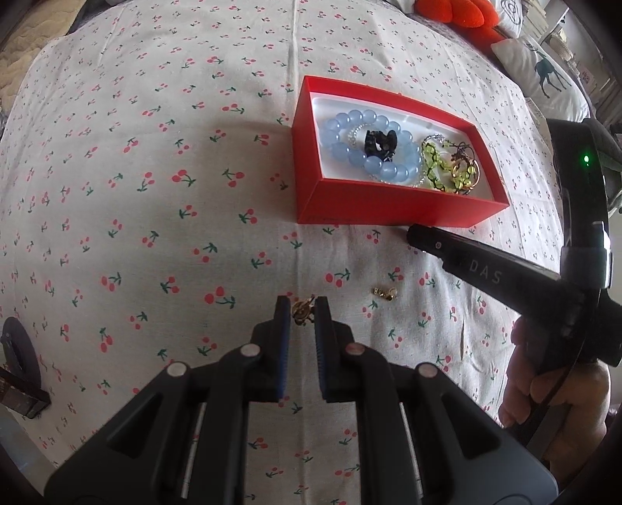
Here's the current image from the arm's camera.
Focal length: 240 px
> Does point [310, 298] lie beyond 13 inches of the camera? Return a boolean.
False
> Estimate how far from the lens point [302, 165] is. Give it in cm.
Roughly 14.6 centimeters
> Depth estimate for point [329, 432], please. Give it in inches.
Roughly 4.7 inches
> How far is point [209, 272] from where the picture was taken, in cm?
Roughly 13.8 centimeters
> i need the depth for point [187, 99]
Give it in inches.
Roughly 6.7 inches
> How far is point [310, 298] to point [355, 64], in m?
Roughly 0.259 meters
